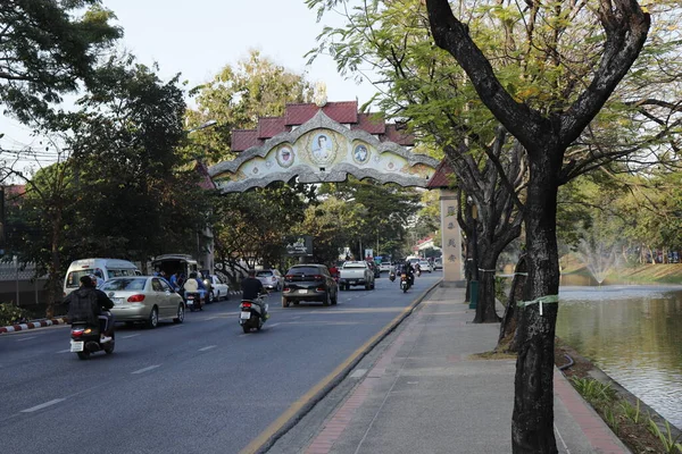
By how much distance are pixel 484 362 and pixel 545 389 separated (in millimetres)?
6989

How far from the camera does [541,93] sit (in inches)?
427

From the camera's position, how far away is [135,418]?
9242mm

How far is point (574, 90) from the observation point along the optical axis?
13.7 meters

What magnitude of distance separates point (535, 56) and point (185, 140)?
2963 centimetres

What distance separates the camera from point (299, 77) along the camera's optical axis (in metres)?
62.3

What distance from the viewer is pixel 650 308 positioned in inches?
1164

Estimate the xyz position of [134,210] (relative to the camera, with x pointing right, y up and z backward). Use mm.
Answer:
(-9008, 720, -35875)

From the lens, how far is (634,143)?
42.6ft

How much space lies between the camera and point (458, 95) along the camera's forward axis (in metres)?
13.1

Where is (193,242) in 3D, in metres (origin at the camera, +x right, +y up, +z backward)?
(-8.13, -0.85, -45.41)

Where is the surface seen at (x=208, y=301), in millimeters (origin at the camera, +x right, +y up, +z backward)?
(-6286, -3534, -39000)

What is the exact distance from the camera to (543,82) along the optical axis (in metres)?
12.0

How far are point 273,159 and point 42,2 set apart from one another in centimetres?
2439

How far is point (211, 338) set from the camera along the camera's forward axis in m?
19.3

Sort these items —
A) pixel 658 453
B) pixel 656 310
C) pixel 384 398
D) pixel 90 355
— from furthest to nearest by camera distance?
pixel 656 310, pixel 90 355, pixel 384 398, pixel 658 453

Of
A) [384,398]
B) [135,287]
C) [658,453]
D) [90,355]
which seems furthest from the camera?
[135,287]

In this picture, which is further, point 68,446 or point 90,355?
point 90,355

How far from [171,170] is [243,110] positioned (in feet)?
67.2

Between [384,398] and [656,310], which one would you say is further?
[656,310]

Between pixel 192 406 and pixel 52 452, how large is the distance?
246cm

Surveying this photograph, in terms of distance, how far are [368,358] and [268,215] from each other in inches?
1574

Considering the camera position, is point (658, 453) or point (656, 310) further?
point (656, 310)
